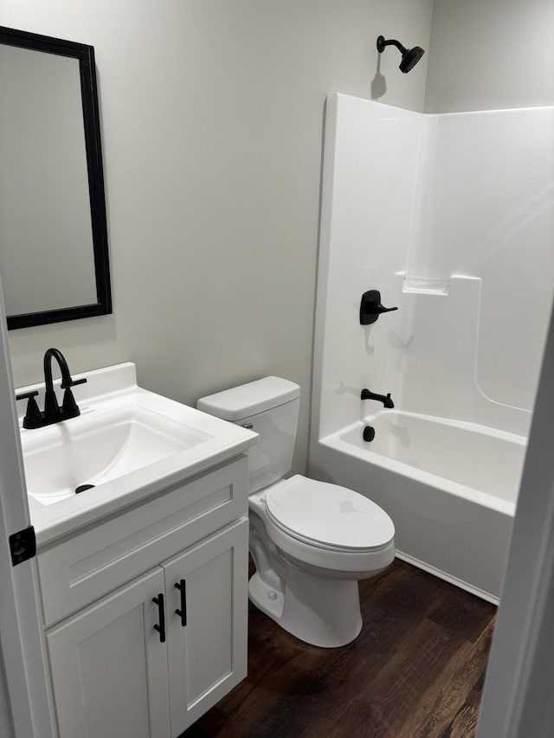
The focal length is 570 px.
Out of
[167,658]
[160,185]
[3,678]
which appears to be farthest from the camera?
[160,185]

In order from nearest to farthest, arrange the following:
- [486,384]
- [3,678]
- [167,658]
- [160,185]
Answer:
1. [3,678]
2. [167,658]
3. [160,185]
4. [486,384]

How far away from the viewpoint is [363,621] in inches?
84.1

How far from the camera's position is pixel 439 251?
2.84 meters

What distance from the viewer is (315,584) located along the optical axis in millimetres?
1974

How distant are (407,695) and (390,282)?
178 centimetres

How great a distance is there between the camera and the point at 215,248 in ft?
6.60

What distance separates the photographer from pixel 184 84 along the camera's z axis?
5.83 feet

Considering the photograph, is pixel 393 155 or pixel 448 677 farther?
pixel 393 155

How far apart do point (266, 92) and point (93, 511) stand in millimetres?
1577

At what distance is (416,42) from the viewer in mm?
2652

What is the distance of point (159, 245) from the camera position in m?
1.84

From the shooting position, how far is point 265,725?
5.60 ft

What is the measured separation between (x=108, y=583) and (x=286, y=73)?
1.80m

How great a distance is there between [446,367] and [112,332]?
1791mm

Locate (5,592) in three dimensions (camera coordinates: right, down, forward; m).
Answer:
(-0.43, 0.36, 0.91)

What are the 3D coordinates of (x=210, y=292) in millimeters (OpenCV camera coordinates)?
(-237, -273, 2037)

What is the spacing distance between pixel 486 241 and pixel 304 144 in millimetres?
1040

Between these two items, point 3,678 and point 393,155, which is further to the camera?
point 393,155

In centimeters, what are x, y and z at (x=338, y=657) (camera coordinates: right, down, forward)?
(21, 100, 196)

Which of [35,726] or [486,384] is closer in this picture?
[35,726]

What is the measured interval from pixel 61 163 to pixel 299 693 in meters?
1.75

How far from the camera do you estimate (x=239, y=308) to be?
7.08 feet
